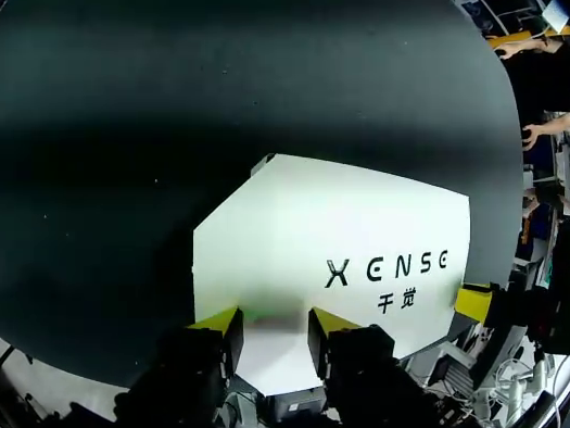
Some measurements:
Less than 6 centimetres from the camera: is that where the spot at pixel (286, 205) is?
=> no
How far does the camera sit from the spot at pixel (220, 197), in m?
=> 0.141 metres
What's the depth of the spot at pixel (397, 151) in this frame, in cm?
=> 18.1 centimetres
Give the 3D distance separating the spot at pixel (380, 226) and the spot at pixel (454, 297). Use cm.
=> 14.8 centimetres
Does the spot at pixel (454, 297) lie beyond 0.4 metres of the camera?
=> no
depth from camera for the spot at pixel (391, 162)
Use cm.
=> 18.0 centimetres
